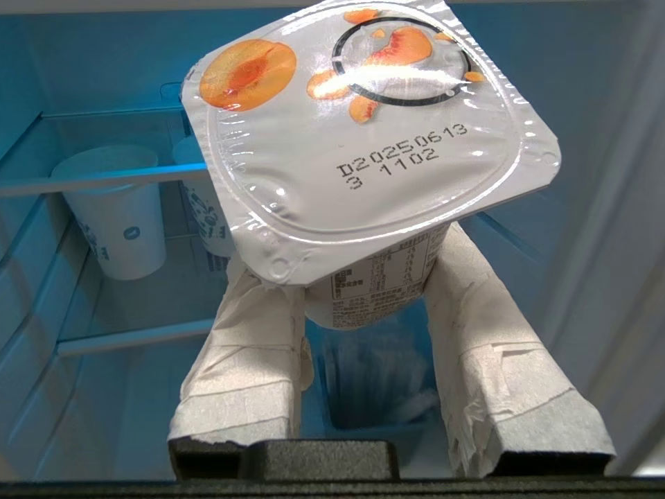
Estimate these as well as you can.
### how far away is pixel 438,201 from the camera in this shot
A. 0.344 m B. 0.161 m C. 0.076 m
C. 0.076 m

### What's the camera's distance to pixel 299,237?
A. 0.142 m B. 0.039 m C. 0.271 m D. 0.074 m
D. 0.074 m

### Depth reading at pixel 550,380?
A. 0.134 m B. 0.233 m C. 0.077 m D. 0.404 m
C. 0.077 m

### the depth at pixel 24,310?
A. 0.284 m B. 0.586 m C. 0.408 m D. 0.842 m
A. 0.284 m

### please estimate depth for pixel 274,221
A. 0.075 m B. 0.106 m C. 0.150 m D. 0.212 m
A. 0.075 m

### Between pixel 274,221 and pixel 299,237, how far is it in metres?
0.005 m

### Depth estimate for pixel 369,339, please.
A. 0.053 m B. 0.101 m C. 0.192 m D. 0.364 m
D. 0.364 m

